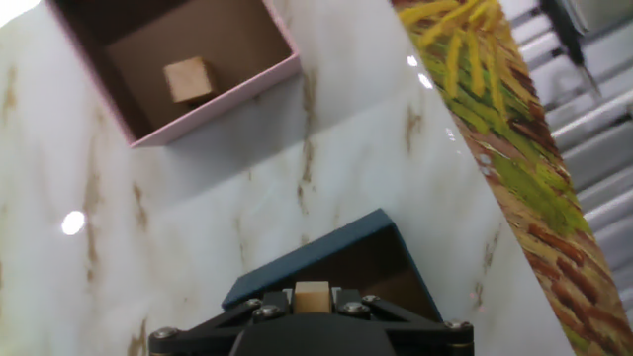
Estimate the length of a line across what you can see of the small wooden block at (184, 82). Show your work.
Physical size ~ 3.5 cm
Endpoints: (170, 87), (212, 75)
Size in pixels = sqrt((212 - 170)**2 + (87 - 75)**2) = 44 px
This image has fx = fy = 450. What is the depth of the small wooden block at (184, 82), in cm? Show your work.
Depth = focal length * physical size / size in pixels = 450 * 3.5 / 44 = 35.8 cm
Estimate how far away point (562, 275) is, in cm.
40.7
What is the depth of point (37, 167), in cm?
40.0
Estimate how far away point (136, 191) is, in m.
0.402
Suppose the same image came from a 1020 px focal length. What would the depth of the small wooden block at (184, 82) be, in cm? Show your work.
Depth = focal length * physical size / size in pixels = 1020 * 3.5 / 44 = 81.1 cm
